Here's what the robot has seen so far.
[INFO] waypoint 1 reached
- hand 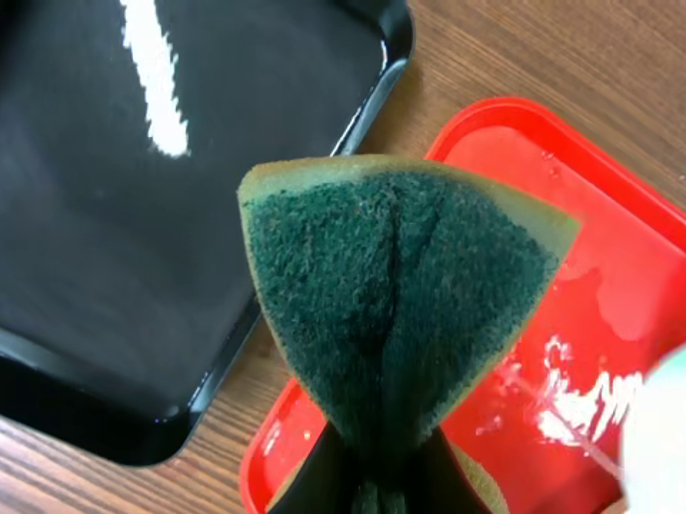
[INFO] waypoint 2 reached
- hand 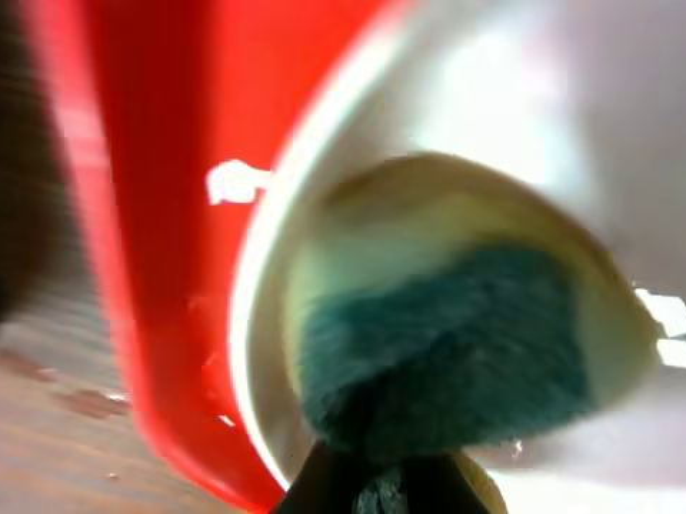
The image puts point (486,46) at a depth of 5.6 cm.
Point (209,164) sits 7.9 cm from the camera.
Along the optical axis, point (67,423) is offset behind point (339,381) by 8.6 cm.
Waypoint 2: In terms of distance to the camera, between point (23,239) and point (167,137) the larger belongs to point (23,239).
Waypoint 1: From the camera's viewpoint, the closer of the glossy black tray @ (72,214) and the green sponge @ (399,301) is the green sponge.
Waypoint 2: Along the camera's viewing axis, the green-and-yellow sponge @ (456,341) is 7.3 cm out.
